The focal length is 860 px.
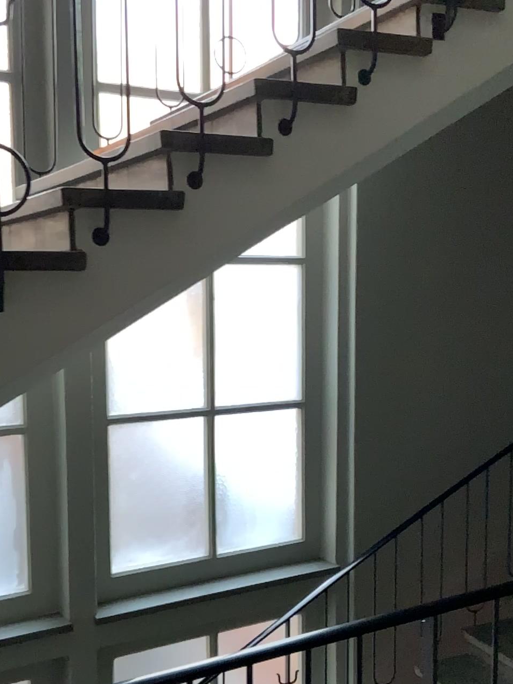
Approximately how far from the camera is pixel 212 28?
4690 millimetres

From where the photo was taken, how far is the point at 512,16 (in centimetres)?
300

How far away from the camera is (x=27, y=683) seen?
4.17 meters

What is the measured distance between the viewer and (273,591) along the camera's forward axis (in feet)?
16.0

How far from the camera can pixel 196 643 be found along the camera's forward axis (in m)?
4.71

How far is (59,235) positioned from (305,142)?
2.70ft

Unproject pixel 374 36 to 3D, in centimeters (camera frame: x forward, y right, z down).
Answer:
(281, 38, -98)

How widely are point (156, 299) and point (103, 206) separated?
298 mm

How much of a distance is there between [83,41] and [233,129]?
77.7 inches

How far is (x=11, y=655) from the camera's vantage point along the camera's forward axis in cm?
414

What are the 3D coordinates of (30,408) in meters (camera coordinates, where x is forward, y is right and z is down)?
(4.23, -1.11, 0.33)

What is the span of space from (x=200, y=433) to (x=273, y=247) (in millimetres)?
1143

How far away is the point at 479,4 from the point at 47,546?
123 inches

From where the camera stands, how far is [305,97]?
2.63m

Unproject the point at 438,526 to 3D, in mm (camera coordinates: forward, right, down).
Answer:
(4968, 1058, 1066)

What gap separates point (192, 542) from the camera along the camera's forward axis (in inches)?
191

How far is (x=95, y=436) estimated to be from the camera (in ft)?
13.9
